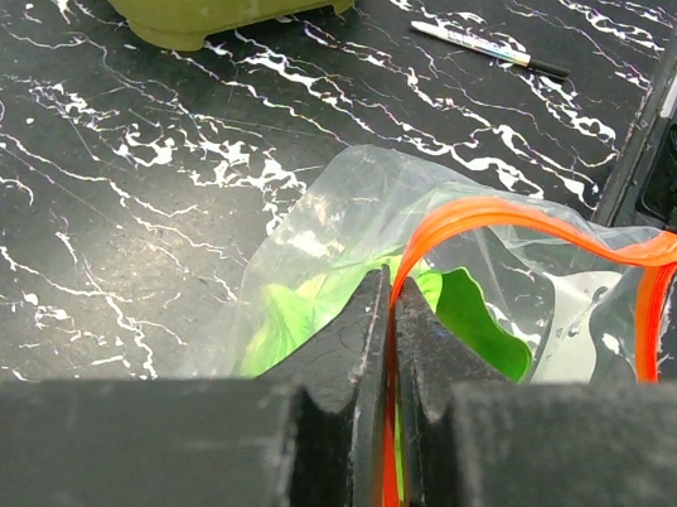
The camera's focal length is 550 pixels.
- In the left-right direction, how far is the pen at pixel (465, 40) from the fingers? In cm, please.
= 6.5 to the right
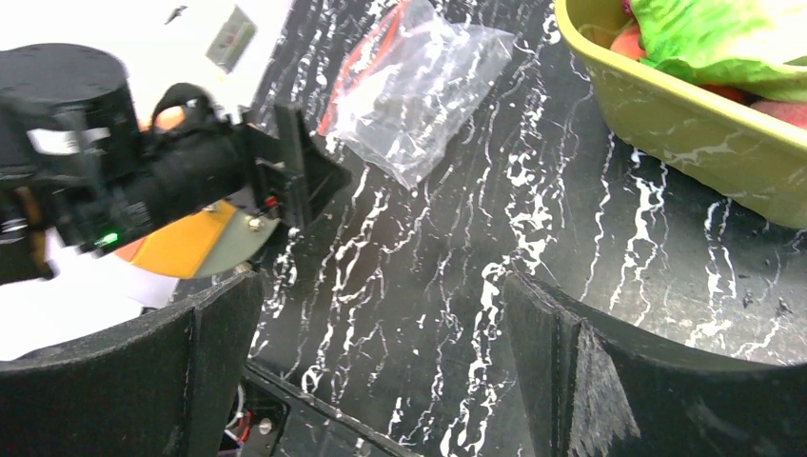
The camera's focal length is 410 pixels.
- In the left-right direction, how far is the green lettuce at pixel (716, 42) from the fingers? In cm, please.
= 20.1 to the right
